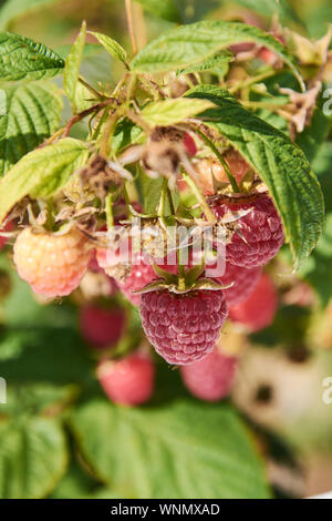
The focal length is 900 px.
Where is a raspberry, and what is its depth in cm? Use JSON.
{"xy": [183, 323], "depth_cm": 19.1}
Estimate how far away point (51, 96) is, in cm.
21.2
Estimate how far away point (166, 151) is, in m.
0.155
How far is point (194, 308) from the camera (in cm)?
19.2
